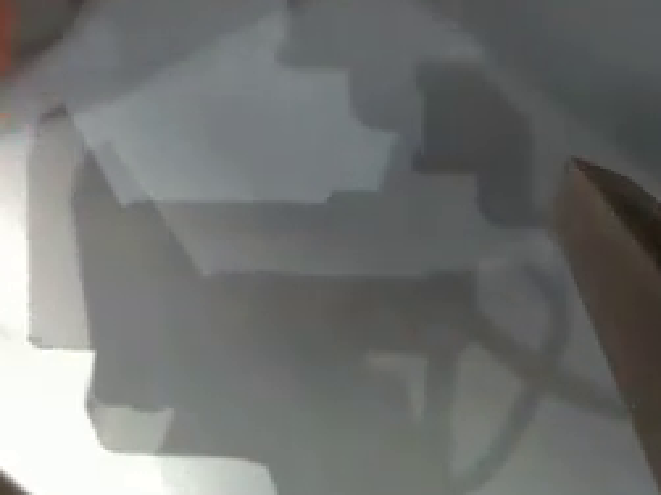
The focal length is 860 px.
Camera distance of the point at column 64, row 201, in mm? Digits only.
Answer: 199
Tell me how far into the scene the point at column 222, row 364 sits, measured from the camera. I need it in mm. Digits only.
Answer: 203
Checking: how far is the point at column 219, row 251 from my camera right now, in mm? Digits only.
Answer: 205
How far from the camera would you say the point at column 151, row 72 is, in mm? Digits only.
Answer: 204
